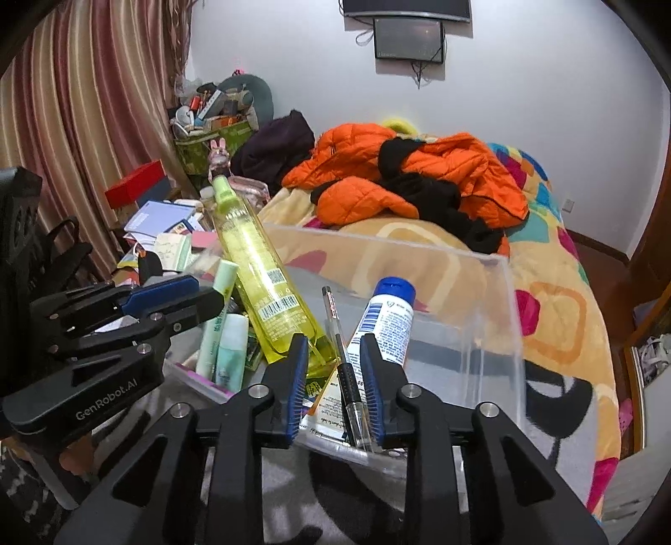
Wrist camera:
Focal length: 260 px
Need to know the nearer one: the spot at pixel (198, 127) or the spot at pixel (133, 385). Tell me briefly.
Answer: Closer: the spot at pixel (133, 385)
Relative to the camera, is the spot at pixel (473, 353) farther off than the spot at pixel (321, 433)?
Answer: Yes.
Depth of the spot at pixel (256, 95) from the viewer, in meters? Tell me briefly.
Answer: Maybe 1.413 m.
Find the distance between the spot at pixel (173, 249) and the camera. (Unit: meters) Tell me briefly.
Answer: 0.672 m from the camera.
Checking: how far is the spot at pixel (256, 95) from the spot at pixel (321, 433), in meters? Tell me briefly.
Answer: About 1.929 m.
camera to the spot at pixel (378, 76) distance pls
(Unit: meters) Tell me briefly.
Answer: Around 1.212 m.
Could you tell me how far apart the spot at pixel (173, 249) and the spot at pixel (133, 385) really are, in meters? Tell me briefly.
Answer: Looks like 0.731 m.
